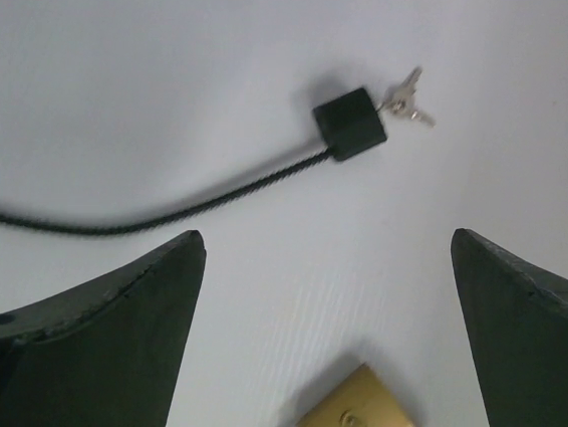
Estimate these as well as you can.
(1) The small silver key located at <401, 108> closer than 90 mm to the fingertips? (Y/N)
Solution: N.
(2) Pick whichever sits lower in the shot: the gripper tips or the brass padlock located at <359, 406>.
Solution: The brass padlock located at <359, 406>.
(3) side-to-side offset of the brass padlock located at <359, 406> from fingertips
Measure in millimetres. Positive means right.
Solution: +15
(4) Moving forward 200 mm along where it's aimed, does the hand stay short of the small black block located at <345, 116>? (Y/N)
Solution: N.
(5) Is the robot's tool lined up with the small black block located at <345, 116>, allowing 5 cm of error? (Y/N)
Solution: Y.
